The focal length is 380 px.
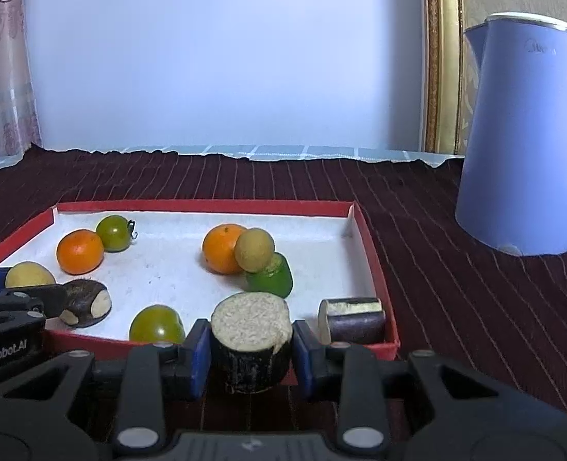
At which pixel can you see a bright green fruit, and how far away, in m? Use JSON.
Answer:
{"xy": [272, 276], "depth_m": 0.261}

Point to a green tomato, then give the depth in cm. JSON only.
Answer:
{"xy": [116, 233], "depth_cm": 32.7}

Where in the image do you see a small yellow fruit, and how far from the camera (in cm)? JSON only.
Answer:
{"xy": [255, 248], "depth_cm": 25.3}

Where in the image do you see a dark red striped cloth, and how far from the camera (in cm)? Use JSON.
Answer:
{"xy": [470, 319], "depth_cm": 24.8}

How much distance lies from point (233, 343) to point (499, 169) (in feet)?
1.046

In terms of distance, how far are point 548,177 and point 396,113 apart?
1.902 ft

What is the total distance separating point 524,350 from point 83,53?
4.036 ft

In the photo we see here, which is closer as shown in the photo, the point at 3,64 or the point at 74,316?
the point at 74,316

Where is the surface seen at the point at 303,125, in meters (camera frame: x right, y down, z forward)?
(0.050, -0.254, 0.908)

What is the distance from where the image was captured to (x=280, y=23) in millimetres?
811

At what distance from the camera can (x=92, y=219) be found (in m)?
0.365

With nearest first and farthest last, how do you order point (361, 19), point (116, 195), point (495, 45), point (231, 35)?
point (495, 45) → point (116, 195) → point (361, 19) → point (231, 35)

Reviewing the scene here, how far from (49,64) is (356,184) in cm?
109.9

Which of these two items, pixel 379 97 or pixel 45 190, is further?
pixel 379 97

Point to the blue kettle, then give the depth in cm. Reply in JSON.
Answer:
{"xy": [527, 139], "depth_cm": 29.6}

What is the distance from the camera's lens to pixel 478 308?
25.8 centimetres

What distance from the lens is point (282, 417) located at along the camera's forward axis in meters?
0.185

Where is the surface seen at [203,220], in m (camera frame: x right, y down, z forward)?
(-0.076, -0.010, 0.362)

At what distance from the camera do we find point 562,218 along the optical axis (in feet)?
1.008

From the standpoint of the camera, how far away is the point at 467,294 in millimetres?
275

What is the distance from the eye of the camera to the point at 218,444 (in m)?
0.054

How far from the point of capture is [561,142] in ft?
0.930
